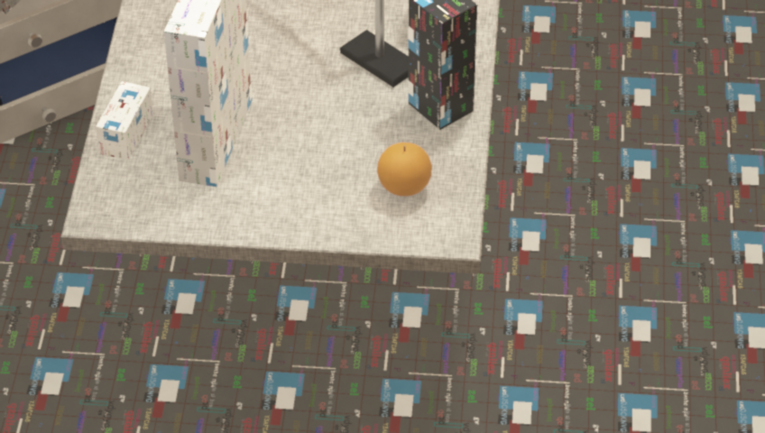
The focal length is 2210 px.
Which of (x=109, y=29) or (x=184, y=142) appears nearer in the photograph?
(x=184, y=142)

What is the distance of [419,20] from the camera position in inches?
123.90

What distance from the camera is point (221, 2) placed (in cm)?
302.3

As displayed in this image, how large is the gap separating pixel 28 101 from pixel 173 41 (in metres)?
1.39

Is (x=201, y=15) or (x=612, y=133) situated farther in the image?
(x=612, y=133)

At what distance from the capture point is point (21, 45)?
4.23m

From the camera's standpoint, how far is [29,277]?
410.3cm

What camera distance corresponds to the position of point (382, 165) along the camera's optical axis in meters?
3.12

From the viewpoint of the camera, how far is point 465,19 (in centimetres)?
313.0

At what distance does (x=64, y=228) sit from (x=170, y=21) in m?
0.35

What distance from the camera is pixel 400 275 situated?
4.10 m

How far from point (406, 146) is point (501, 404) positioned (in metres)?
0.89

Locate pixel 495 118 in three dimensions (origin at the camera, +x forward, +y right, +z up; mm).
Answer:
(4398, 226, 195)

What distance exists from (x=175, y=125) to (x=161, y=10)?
15.73 inches

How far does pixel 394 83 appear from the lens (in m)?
3.31

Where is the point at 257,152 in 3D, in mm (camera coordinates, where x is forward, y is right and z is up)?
(3218, -182, 93)

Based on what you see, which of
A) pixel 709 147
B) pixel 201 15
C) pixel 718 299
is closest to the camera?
pixel 201 15
